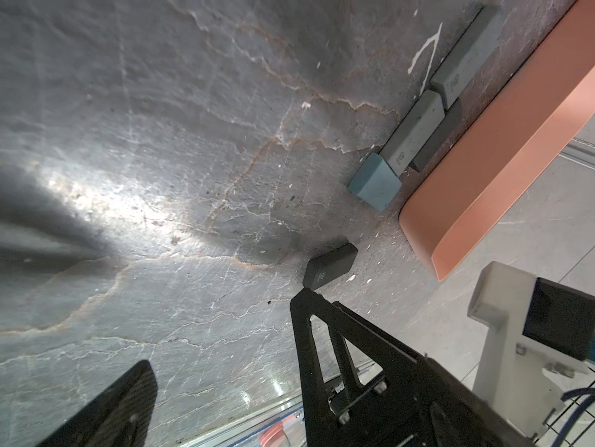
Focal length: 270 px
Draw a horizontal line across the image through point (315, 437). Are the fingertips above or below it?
above

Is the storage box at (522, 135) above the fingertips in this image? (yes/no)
yes

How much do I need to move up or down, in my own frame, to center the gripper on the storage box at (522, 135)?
up: 0.056 metres

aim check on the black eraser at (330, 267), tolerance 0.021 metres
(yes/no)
no

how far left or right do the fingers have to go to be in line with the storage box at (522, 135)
right: 0.176 metres

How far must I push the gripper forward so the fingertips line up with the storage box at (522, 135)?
0.142 metres

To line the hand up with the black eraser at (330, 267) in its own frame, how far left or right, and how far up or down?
right: 0.033 metres / down: 0.023 metres

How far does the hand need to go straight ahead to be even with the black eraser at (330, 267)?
0.098 metres

